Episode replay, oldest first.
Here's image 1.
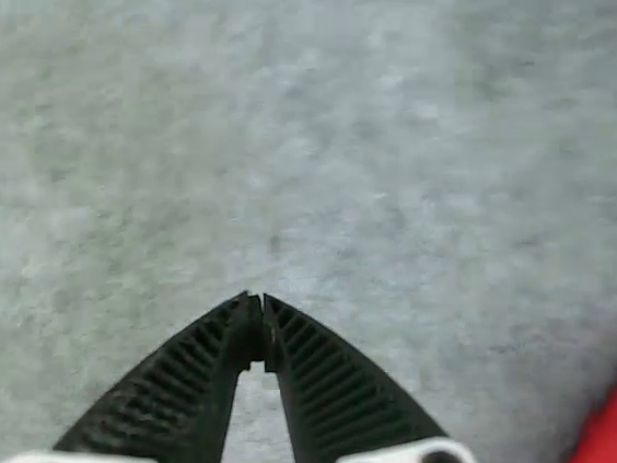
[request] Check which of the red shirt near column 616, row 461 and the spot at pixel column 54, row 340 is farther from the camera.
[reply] My answer is the spot at pixel column 54, row 340.
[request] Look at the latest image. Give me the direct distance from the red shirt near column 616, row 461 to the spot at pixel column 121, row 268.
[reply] 25.7 cm or so.
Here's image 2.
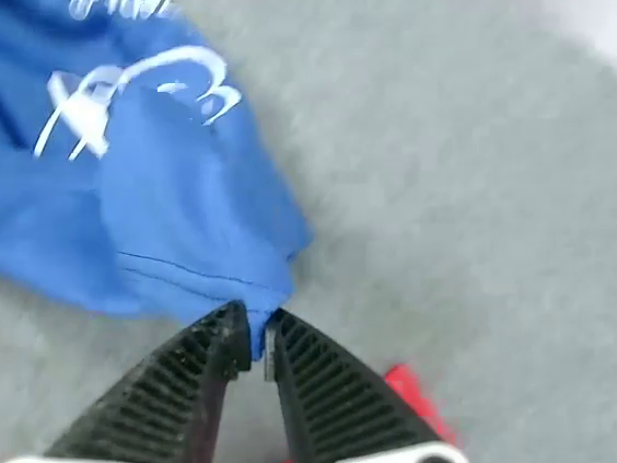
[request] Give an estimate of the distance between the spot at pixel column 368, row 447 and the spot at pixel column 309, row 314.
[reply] ~23.7 cm
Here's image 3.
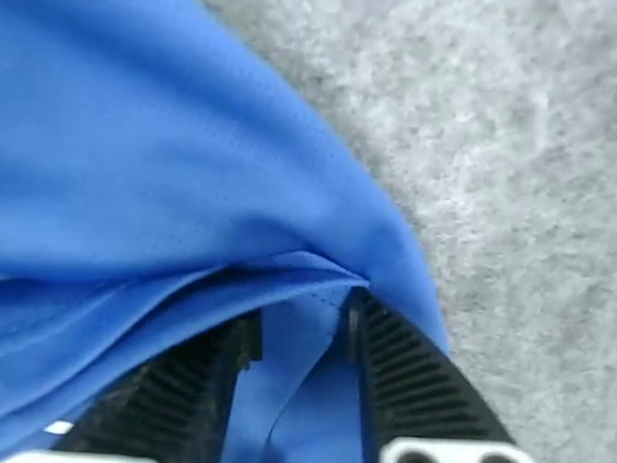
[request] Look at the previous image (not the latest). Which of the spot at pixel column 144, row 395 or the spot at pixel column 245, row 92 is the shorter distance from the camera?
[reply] Looks like the spot at pixel column 144, row 395.
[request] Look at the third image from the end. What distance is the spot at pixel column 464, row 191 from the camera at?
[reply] Its depth is about 23.7 cm.
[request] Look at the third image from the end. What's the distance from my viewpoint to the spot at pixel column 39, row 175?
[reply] Roughly 25.5 cm.
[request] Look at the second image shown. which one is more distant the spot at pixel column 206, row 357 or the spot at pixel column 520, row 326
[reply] The more distant is the spot at pixel column 520, row 326.
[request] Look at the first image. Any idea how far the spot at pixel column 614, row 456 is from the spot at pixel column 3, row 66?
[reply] That's roughly 34.9 cm.
